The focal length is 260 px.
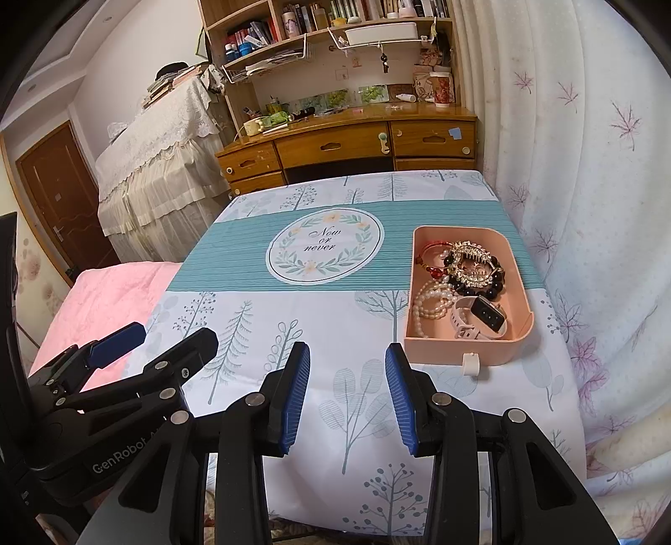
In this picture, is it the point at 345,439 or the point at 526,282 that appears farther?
the point at 526,282

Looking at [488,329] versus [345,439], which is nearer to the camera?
[345,439]

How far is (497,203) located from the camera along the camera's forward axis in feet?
1.367

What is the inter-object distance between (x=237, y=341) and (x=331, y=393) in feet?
0.498

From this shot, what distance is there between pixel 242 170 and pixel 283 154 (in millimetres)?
243

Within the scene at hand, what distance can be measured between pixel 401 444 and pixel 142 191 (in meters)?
1.769

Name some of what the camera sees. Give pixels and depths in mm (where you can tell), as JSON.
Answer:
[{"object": "pearl strand", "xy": [427, 304]}, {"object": "gold clip", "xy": [472, 258], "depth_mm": 310}, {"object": "pink tray", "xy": [520, 289], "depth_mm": 234}, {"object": "pale-strapped watch", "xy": [482, 316], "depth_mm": 258}]

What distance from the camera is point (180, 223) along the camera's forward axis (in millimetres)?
1263

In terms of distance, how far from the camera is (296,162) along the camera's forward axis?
3.364ft

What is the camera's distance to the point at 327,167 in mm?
1026

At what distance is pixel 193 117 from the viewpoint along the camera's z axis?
0.951 metres

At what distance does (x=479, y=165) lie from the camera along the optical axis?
0.839 metres

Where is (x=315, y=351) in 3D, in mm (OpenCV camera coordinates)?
(-35, 72, 287)

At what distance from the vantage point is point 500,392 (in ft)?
0.680

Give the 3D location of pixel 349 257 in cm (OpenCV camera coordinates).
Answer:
(0.5, -4.7, 38.5)

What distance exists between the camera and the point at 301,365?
0.103 m

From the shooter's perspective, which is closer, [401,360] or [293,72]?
[401,360]

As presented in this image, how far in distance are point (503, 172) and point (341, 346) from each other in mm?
692
